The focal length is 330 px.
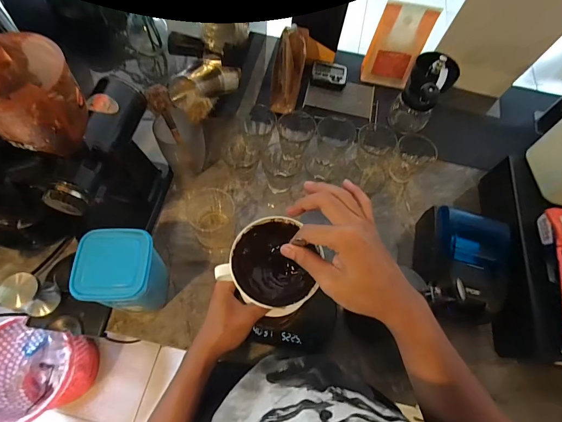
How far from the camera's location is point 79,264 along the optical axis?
17.13 inches

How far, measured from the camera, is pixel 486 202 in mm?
668

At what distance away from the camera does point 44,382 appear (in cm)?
124.9

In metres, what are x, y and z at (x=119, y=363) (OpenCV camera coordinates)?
(-0.671, 0.633, 1.342)

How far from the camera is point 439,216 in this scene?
595 mm

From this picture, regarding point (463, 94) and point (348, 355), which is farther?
point (463, 94)

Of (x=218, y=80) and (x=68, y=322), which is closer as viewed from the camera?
(x=68, y=322)

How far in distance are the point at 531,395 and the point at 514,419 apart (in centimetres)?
4.8

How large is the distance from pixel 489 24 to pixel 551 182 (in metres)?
0.41

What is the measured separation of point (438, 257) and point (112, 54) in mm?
892

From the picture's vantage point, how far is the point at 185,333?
54.7cm

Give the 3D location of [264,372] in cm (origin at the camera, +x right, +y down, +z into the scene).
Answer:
(-1.9, 18.0, 36.5)

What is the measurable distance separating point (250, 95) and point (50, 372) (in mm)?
1338

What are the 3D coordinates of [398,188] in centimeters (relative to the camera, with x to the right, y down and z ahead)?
(25.4, -4.7, 71.6)

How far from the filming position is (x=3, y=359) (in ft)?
3.70

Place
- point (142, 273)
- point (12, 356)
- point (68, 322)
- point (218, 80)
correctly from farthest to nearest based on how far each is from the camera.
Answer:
point (12, 356) > point (218, 80) > point (68, 322) > point (142, 273)

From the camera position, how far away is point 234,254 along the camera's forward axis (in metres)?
0.40

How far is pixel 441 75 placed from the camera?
2.001 feet

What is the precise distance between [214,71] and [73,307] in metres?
0.49

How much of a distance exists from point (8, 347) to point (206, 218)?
3.538ft

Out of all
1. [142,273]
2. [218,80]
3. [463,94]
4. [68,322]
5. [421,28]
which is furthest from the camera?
[463,94]

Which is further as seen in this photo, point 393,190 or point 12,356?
point 12,356

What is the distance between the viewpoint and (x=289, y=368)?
39.3 cm
